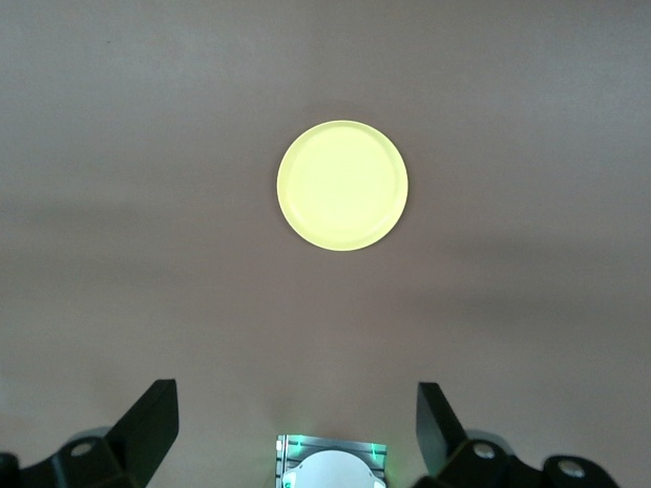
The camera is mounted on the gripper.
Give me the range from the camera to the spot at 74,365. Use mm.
696

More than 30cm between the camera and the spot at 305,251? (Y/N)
Y

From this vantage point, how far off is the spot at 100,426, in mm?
725

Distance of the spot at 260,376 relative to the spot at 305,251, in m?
0.230

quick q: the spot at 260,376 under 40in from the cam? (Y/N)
Y

